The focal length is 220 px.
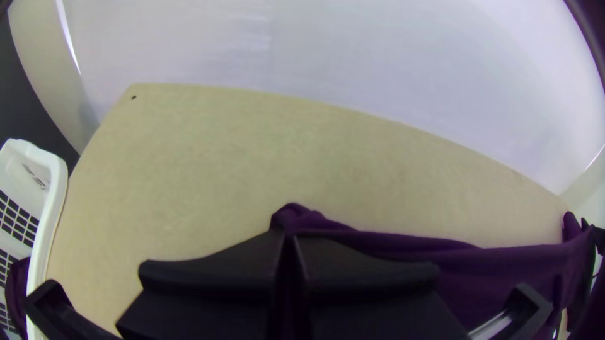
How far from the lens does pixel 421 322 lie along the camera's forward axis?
0.099 feet

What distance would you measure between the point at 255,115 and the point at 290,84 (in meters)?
0.167

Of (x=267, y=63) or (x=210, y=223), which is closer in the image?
(x=210, y=223)

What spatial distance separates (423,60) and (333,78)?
144 millimetres

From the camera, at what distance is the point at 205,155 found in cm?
16.0

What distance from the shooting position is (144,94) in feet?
0.636

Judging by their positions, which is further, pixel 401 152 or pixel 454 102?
pixel 454 102

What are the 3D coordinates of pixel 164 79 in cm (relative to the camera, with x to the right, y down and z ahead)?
(-22.9, -17.8, 33.3)

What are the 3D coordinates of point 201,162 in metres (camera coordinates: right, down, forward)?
(-0.065, -0.009, 0.157)

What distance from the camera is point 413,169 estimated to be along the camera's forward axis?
17.6 cm

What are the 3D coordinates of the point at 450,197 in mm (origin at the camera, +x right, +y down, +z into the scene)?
(156, 22, 165)

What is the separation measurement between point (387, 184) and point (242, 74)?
27.6 centimetres

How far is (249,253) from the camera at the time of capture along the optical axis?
0.203 feet

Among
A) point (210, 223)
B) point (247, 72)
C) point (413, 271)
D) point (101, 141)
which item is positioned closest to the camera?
point (413, 271)

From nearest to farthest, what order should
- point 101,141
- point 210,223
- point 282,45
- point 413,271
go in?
point 413,271 < point 210,223 < point 101,141 < point 282,45

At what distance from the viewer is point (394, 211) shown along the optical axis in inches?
5.96

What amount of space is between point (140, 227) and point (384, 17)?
0.337 metres

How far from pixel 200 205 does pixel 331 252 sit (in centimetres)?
10.5

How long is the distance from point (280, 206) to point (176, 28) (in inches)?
12.46

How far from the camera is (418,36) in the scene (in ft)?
0.689

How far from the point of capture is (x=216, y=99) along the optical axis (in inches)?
7.65

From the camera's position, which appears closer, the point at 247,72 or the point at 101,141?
the point at 101,141

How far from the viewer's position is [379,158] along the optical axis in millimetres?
177
